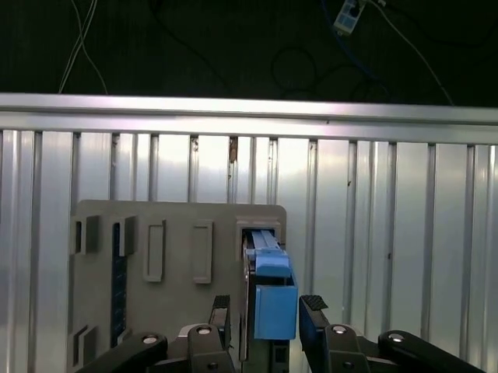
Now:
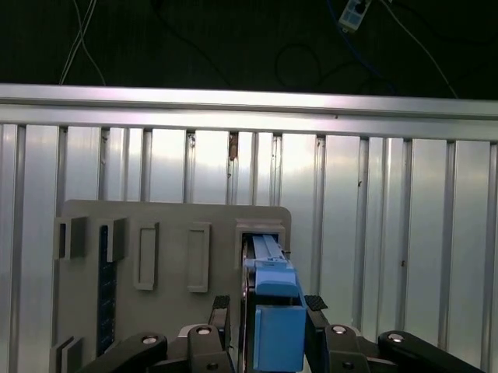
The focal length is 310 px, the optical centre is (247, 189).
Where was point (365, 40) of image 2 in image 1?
[359, 42]
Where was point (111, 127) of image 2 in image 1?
[121, 132]
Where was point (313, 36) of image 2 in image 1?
[309, 39]
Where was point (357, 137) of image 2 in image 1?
[346, 141]
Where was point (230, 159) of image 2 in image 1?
[230, 162]
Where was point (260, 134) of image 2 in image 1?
[257, 139]
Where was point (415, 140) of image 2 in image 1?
[399, 143]
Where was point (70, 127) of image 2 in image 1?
[83, 133]
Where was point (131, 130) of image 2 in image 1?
[139, 135]
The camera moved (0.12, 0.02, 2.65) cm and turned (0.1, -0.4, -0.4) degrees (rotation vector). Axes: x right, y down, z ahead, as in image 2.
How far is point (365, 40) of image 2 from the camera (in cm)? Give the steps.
Same point in image 1: (359, 42)
Lens distortion: small
With the camera's turn undone = (359, 42) rotated by (-0.1, 0.4, 0.4) degrees = (362, 43)
Disparity in x = 362 - 365 = -3 px, too small to triangulate
Estimated depth ≈ 110.3 cm
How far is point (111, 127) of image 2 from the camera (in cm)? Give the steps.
Same point in image 1: (121, 132)
Lens distortion: small
With the camera's turn undone = (121, 132) rotated by (-0.1, 0.4, 0.4) degrees = (124, 132)
Disparity in x = 124 - 111 = 13 px
Pixels from centre = 124 - 247 = -123 px
Depth = (focal length · move right - pixels from centre · move ahead) / disparity = (310 · 0.12 - (-123) · 2.65) / 13 = (37.2 - (-325.95)) / 13 = 363.15 / 13 = 27.9 cm
